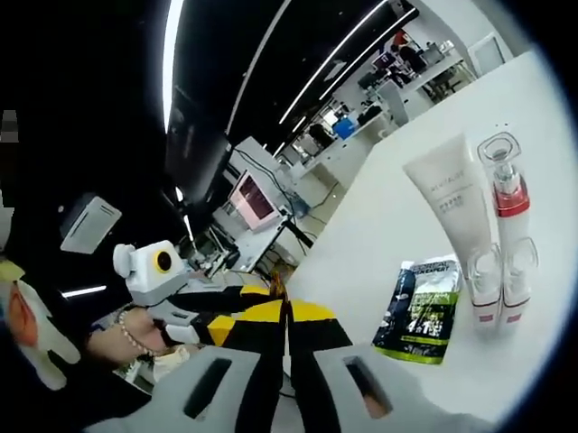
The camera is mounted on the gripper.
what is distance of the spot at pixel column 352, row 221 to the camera 23 inches
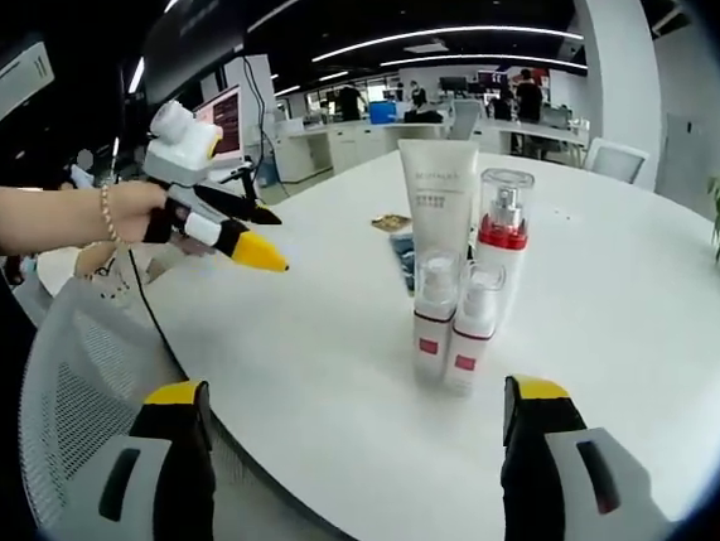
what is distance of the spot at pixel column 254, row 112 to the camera 143 inches
